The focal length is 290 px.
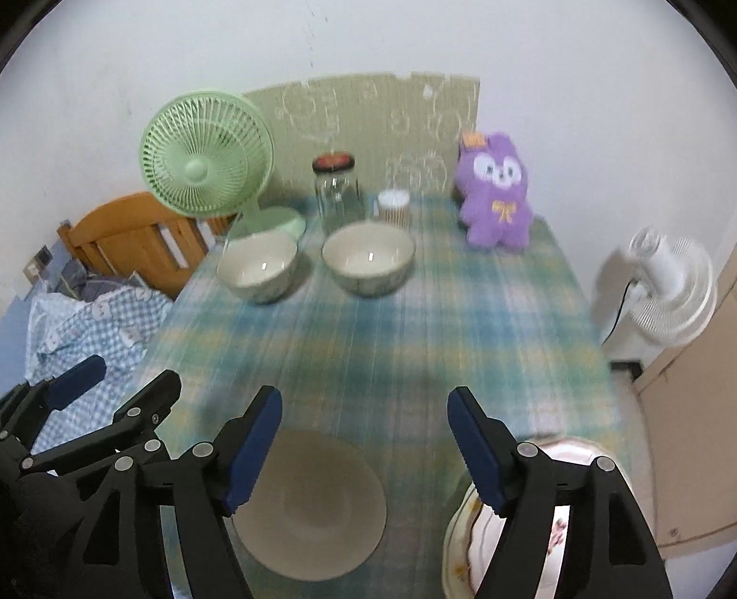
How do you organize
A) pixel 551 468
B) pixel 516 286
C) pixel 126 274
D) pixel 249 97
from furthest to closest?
1. pixel 126 274
2. pixel 249 97
3. pixel 516 286
4. pixel 551 468

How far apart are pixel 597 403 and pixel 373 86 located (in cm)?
60.9

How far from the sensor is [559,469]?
6.3 cm

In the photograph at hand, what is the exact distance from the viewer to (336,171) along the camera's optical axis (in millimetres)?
432

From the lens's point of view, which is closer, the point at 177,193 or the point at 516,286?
the point at 177,193

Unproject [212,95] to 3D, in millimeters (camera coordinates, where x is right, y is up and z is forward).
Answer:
(-197, 265, 265)

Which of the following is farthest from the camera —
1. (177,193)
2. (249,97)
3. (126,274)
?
(126,274)

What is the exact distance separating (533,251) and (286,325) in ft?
1.44

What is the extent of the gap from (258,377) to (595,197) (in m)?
0.76

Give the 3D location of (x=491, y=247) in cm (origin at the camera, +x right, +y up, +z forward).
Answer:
(21.3, 9.3, 47.2)

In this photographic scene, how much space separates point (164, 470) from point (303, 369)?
285 millimetres

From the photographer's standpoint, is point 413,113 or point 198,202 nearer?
point 198,202

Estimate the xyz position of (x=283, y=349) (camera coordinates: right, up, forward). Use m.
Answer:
(-0.110, -0.065, 0.365)

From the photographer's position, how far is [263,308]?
419mm

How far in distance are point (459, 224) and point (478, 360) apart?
29.9cm

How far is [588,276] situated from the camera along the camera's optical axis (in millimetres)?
653

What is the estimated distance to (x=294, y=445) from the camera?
20.2 cm

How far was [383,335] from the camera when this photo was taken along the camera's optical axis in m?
0.37

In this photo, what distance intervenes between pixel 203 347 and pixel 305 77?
19.81 inches

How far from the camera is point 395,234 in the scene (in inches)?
16.31

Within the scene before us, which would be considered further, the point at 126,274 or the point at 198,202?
the point at 126,274

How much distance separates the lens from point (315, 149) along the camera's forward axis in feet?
1.76

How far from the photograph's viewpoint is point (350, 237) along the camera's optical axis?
425 mm
